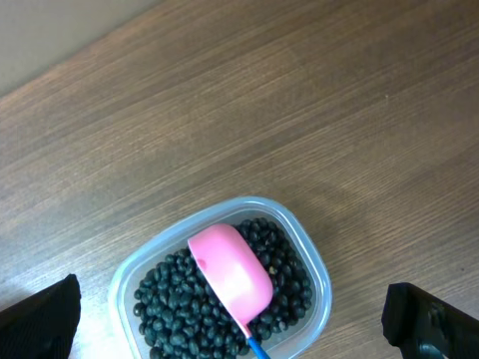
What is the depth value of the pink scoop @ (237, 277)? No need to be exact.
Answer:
22 cm
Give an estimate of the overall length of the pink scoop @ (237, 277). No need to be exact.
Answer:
7 cm
